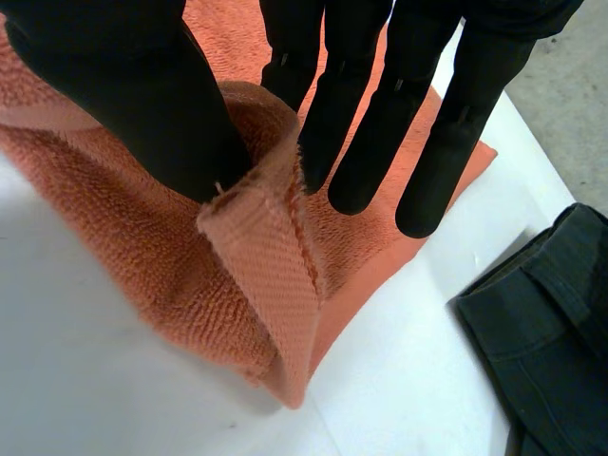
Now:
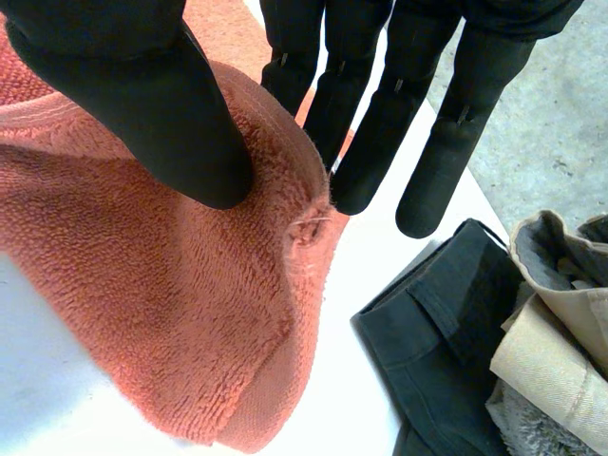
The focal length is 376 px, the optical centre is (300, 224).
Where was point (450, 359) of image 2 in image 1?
[580, 351]
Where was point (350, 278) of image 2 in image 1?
[444, 260]
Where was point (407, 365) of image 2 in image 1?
[522, 355]
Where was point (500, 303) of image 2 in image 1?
out of view
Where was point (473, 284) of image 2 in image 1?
[595, 270]
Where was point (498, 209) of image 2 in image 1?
hidden
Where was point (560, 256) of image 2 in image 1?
out of view
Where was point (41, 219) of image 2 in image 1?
hidden
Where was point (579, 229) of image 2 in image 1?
out of view
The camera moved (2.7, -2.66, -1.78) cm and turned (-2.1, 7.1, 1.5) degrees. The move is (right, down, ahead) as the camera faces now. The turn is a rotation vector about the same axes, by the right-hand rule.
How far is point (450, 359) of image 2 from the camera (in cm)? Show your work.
In image 1: (580, 351)
Lens distortion: small
Without the rotation = (580, 351) rotated by (2.1, -7.1, -1.5) degrees = (514, 321)
Disparity in x = 514 - 450 = 64 px
Pixels from centre = 514 - 300 = 214 px
Depth = (focal length × move right - pixels from centre × move ahead) / disparity = (376 × 2.7 - 214 × (-1.78)) / 64 = (1015.2 - (-380.92)) / 64 = 1396.12 / 64 = 21.8 cm
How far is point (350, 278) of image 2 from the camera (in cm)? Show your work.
In image 1: (444, 260)
Lens distortion: small
Without the rotation = (444, 260) rotated by (2.1, -7.1, -1.5) degrees = (393, 242)
Disparity in x = 393 - 350 = 43 px
Pixels from centre = 393 - 300 = 93 px
Depth = (focal length × move right - pixels from centre × move ahead) / disparity = (376 × 2.7 - 93 × (-1.78)) / 43 = (1015.2 - (-165.54)) / 43 = 1180.74 / 43 = 27.5 cm
